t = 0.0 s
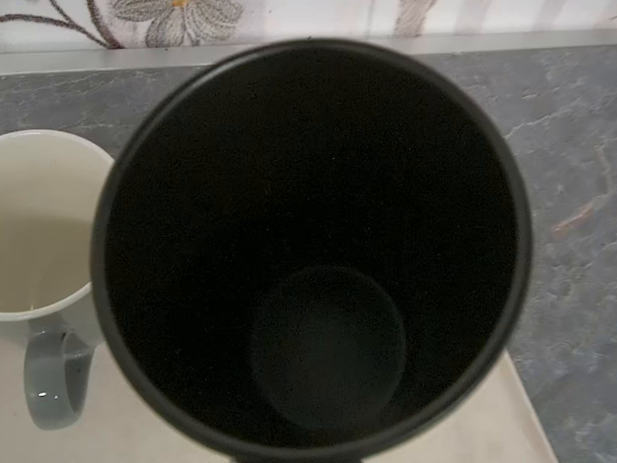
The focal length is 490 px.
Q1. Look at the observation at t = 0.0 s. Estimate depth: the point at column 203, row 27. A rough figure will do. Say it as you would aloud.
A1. Forty centimetres.

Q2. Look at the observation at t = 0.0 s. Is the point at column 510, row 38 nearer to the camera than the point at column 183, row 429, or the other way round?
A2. The point at column 183, row 429.

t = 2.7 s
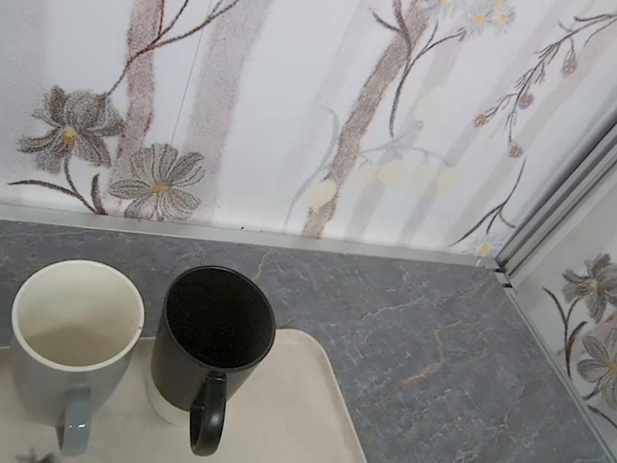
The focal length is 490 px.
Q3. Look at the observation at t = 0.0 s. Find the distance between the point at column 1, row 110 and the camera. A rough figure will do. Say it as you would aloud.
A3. Thirty-three centimetres.

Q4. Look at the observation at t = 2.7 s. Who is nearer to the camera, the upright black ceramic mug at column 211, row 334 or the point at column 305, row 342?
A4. The upright black ceramic mug at column 211, row 334.

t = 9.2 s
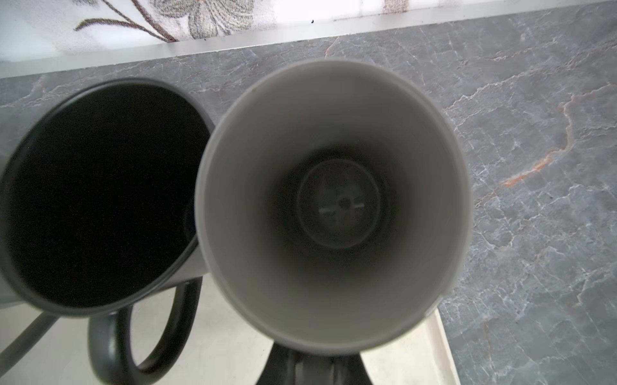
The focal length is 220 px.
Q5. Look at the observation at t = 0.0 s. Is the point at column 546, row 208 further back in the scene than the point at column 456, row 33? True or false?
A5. False.

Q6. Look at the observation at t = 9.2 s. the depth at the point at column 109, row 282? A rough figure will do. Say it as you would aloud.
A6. Nine centimetres.

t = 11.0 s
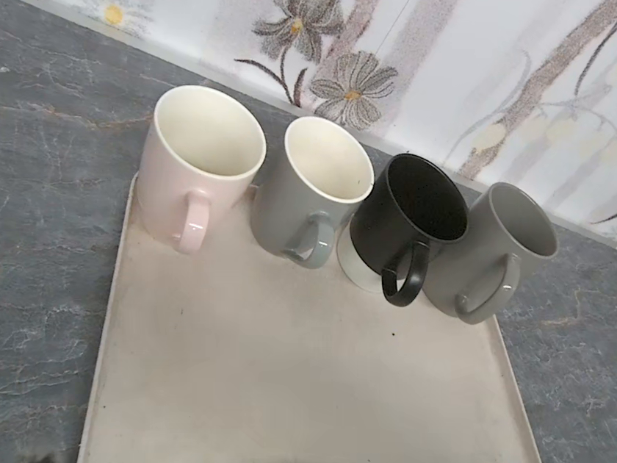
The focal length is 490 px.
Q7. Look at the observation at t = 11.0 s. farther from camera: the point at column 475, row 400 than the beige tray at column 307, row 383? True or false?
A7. True.

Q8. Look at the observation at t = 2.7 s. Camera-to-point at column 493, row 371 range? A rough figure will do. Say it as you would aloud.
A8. Sixty-one centimetres.

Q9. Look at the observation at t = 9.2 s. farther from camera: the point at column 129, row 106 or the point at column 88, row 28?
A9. The point at column 88, row 28.

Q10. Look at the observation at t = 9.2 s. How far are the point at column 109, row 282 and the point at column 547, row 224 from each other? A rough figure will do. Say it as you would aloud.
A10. Twenty-nine centimetres.

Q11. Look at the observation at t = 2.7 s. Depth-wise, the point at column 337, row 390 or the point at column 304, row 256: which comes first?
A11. The point at column 337, row 390.

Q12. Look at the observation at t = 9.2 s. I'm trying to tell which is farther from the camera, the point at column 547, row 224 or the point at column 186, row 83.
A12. The point at column 186, row 83.

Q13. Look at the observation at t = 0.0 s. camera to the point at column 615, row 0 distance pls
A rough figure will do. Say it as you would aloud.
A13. Fifty centimetres.

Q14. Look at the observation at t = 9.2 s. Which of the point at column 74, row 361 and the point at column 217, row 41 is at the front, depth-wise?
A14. The point at column 74, row 361.

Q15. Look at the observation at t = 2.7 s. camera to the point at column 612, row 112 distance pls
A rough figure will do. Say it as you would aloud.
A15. Sixty-nine centimetres.

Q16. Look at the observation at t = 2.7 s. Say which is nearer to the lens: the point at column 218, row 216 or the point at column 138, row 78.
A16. The point at column 138, row 78.

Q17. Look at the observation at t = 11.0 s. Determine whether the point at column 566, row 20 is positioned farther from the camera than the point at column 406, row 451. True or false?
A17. True.

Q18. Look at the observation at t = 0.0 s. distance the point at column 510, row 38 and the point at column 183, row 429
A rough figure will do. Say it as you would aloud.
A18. Forty-nine centimetres.

